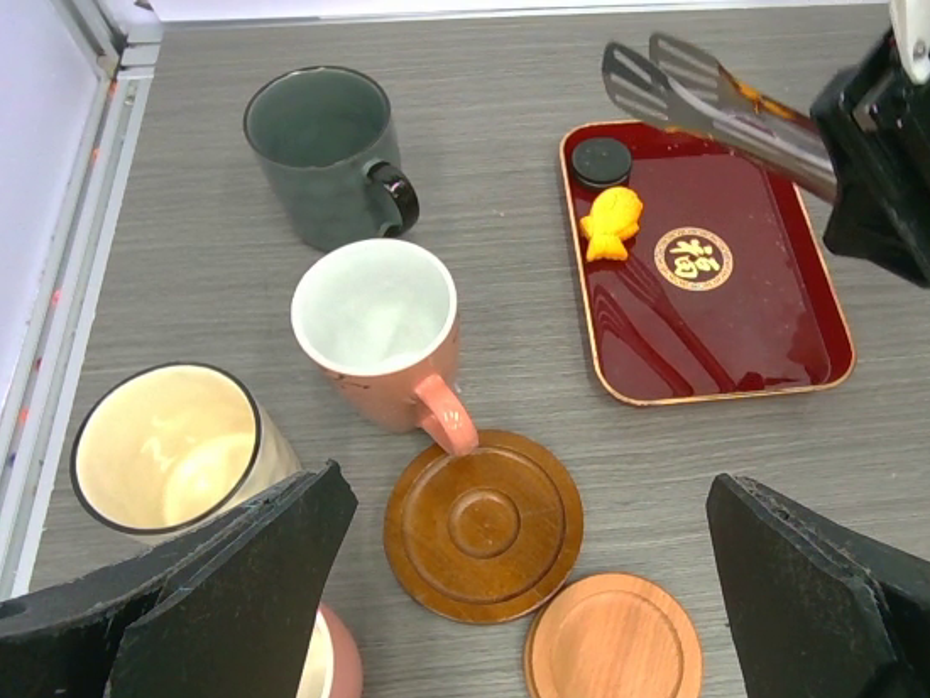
If the cream mug located at (176, 447) stays put and the black round sweet is nudged so they separate, which way is the black round sweet nudged, left or right, as the camera sees it?
Right
Which side of centre would the dark mug located at (320, 122) appear on in a copy of this photo wrongly mirrored left-to-right twice, left or right?
Left
After a left-right flip of the image, is the cream mug located at (176, 447) to the left or right of the black round sweet?
Right
To drag the dark mug located at (320, 122) toward the centre of the photo, which way should it be pulled, left or right?
Right
